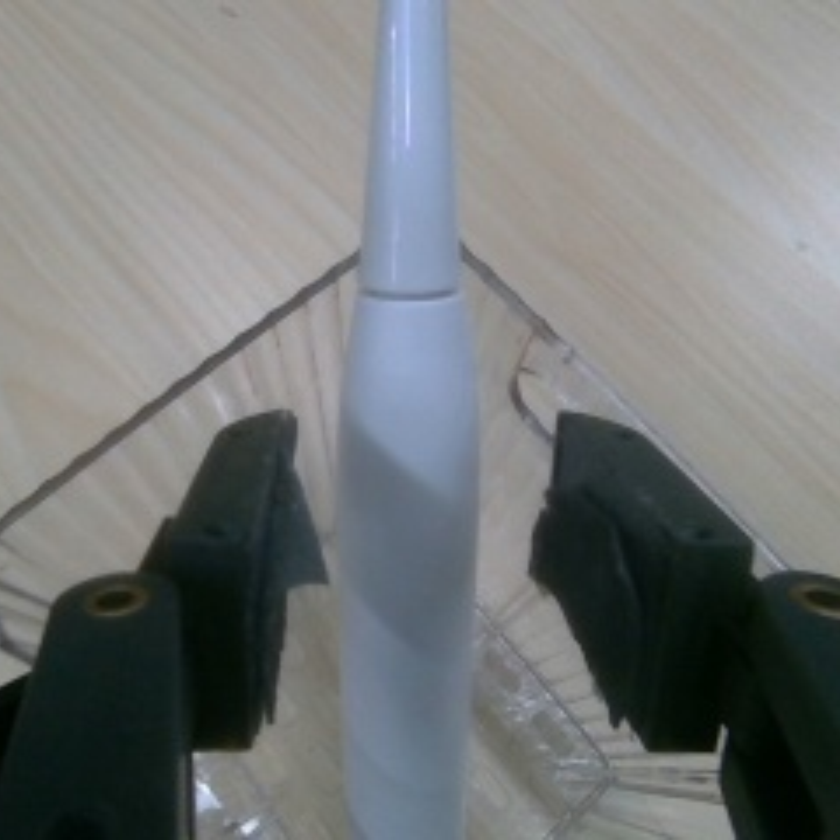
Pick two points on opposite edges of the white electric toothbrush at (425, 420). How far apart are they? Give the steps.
Actual span ≈ 1.7 cm
Edge pixels: (341, 420), (477, 420)
Apparent span = 477 - 341 = 136 px
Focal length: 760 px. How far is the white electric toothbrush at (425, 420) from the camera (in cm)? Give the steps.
Depth = focal length · actual span / apparent span = 760 · 1.7 / 136 = 9.5 cm
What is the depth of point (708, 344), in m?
0.245
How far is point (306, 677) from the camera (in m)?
0.204
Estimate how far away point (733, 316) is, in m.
0.249
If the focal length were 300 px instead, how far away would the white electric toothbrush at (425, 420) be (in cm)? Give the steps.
Depth = focal length · actual span / apparent span = 300 · 1.7 / 136 = 3.8 cm
